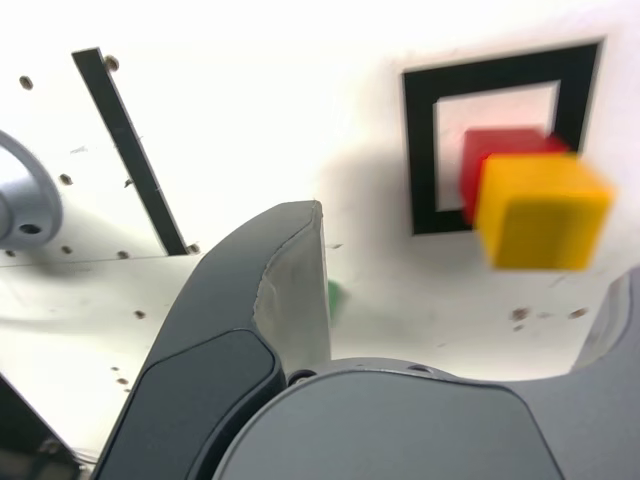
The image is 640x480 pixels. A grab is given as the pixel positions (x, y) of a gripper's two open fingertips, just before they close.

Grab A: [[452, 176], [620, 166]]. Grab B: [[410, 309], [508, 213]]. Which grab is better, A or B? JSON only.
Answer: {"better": "A", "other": "finger_hits_object"}

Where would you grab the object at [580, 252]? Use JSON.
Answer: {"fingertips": [[446, 230], [625, 175]]}

